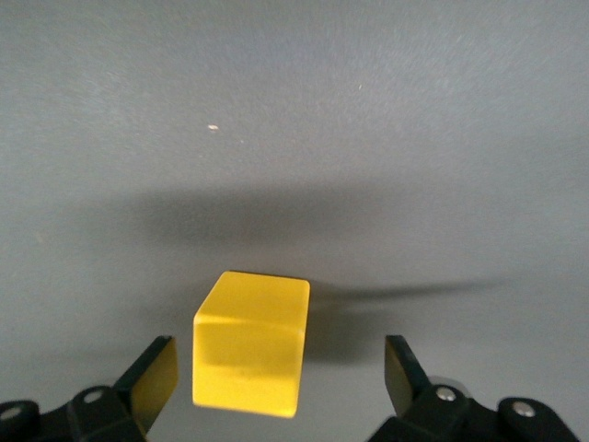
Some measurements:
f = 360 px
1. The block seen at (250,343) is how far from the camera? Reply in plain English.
Approximately 150 mm.
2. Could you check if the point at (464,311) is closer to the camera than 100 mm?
no
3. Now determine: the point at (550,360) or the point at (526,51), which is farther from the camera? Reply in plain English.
Farther: the point at (550,360)
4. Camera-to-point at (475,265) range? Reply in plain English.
Somewhere near 189 mm.
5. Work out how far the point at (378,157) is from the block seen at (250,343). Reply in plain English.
Roughly 107 mm in a straight line.
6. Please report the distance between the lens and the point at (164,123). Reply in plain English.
About 183 mm from the camera.
